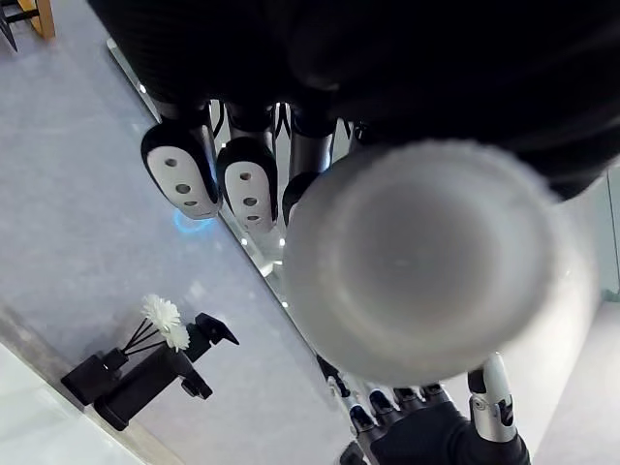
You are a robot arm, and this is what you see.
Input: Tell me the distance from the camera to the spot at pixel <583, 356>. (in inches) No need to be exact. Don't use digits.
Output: Forty-seven inches.
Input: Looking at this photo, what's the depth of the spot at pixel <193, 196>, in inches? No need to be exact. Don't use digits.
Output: Four inches.
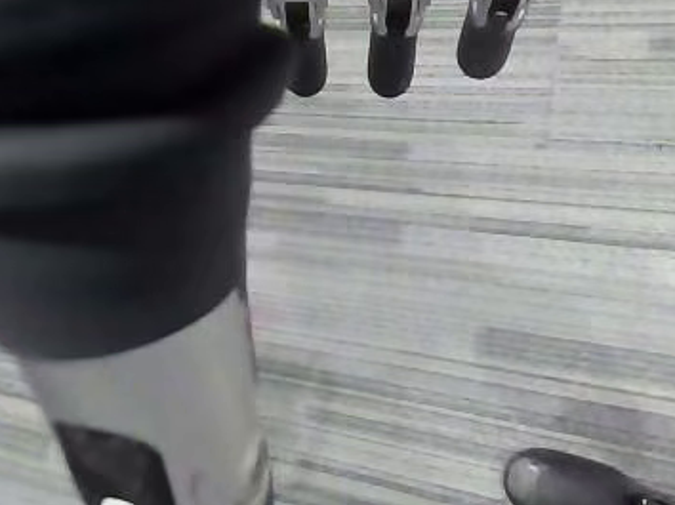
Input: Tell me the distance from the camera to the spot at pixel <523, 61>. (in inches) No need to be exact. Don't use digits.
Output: Twenty-six inches.
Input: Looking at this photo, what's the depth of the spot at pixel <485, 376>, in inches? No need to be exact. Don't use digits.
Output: Twenty-four inches.
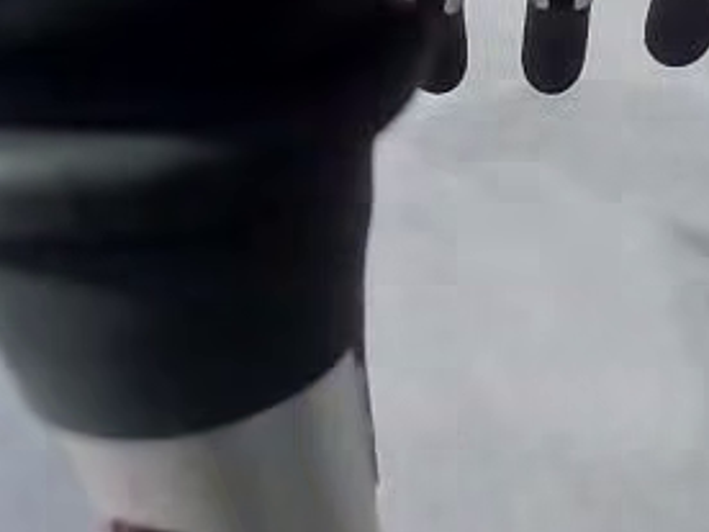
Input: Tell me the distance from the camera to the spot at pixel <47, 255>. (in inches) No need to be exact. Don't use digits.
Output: Two inches.
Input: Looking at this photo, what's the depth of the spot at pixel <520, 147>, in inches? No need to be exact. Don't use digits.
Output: Eight inches.
